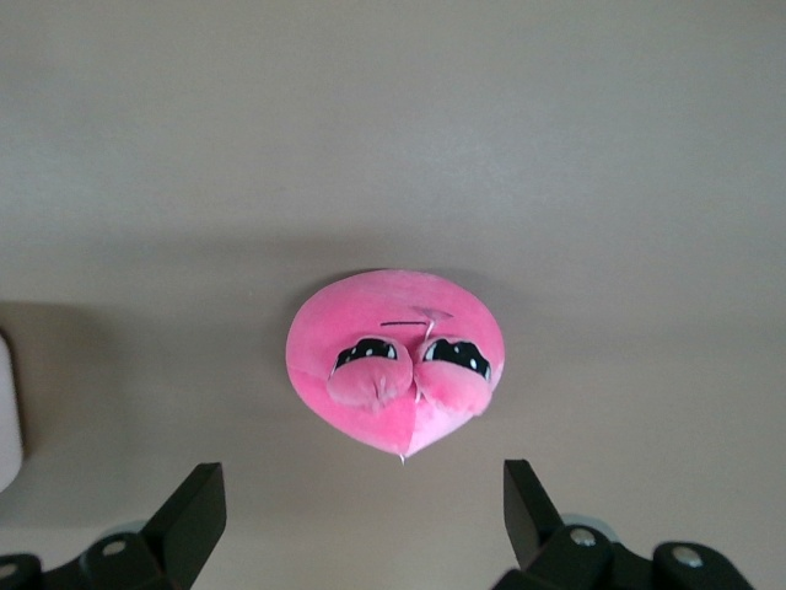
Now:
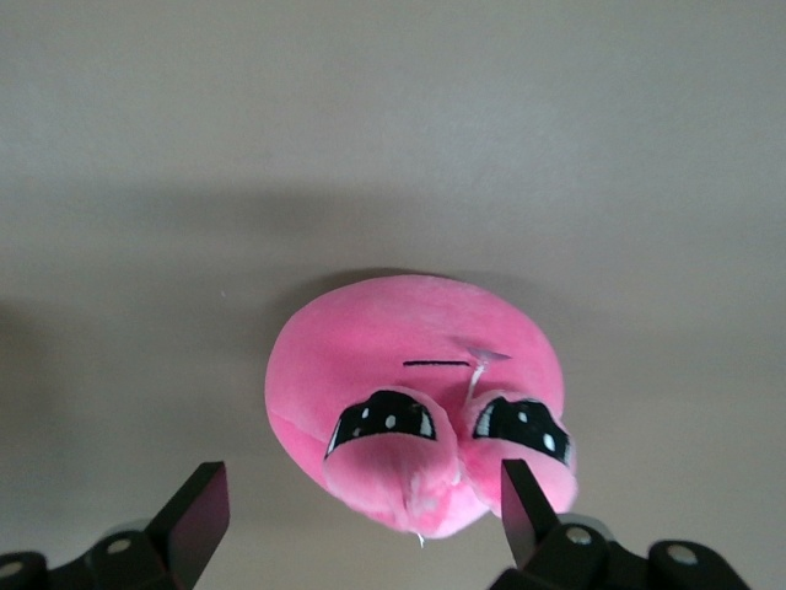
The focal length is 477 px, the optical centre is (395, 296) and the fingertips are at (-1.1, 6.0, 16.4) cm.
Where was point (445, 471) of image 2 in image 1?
[402, 377]
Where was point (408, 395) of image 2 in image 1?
[381, 339]
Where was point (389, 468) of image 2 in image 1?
[367, 375]
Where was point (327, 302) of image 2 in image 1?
[328, 290]
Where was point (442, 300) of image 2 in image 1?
[409, 284]
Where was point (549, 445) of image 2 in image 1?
[473, 365]
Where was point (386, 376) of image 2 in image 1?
[368, 332]
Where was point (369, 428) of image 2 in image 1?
[355, 356]
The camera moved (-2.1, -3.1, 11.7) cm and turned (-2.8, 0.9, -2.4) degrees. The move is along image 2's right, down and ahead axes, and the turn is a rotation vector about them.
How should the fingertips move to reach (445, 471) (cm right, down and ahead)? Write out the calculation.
Same point in image 1: (402, 377)
Lens distortion: small
Corrected for the turn = (402, 377) rotated by (2.8, -0.9, 2.4) degrees = (392, 353)
Disparity in y = 353 − 471 = -118 px
Pixels from centre = 353 − 296 = 57 px
Depth = (focal length × move down − pixels from centre × move ahead) / disparity = (477 × (-3.1) − 57 × 11.7) / (-118) = (-1478.7 − 666.9) / (-118) = -2145.6 / (-118) = 18.2 cm
Right of the camera = (x − centre x) × depth / focal length = (445 − 395) × 18.2 / 477 = 1.9 cm
Down from the camera = (y − centre y) × depth / focal length = (471 − 296) × 18.2 / 477 = 6.7 cm
From the fingertips = (right, down, depth) − fingertips = (1.9, 6.7, 18.2) − (-1.1, 6.0, 16.4) = (3.0, 0.7, 1.8) cm
If I closed now, would that point be between the fingertips? no
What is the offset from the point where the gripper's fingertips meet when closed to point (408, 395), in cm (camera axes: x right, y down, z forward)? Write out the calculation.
Same point in image 1: (381, 339)
Lens distortion: small
Corrected for the turn = (381, 339) rotated by (2.8, -0.9, 2.4) degrees = (372, 315)
Disparity in y = 315 − 395 = -80 px
Pixels from centre = 315 − 296 = 19 px
Depth = (focal length × move down − pixels from centre × move ahead) / disparity = (477 × (-3.1) − 19 × 11.7) / (-80) = (-1478.7 − 222.3) / (-80) = -1701 / (-80) = 21.3 cm
Right of the camera = (x − centre x) × depth / focal length = (408 − 395) × 21.3 / 477 = 0.6 cm
Down from the camera = (y − centre y) × depth / focal length = (395 − 296) × 21.3 / 477 = 4.4 cm
From the fingertips = (right, down, depth) − fingertips = (0.6, 4.4, 21.3) − (-1.1, 6.0, 16.4) = (1.7, -1.6, 4.9) cm
If I closed now, would that point be between the fingertips? no
